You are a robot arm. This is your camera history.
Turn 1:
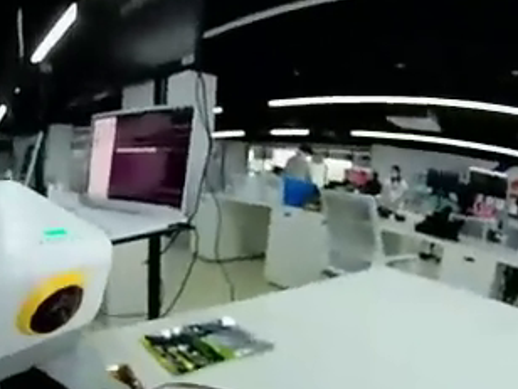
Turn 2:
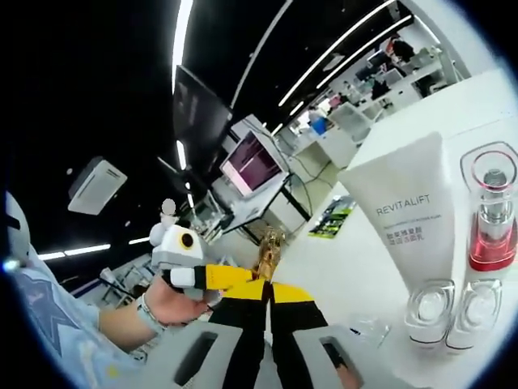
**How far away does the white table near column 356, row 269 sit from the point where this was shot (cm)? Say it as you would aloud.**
twenty-four centimetres

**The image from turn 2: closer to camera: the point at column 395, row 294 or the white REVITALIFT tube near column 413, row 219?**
the white REVITALIFT tube near column 413, row 219

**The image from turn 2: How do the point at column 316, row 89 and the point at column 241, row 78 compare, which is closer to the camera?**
the point at column 241, row 78

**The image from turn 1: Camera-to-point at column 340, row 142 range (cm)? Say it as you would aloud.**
five hundred seventy-six centimetres

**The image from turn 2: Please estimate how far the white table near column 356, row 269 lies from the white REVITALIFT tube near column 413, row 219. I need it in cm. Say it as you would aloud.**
twenty-two centimetres

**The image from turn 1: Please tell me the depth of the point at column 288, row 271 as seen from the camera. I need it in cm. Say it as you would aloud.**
two hundred ninety-two centimetres

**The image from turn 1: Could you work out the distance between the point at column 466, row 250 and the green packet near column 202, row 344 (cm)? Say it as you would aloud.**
two hundred sixteen centimetres

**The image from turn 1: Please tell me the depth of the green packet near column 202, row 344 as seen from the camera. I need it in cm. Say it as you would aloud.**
forty-five centimetres

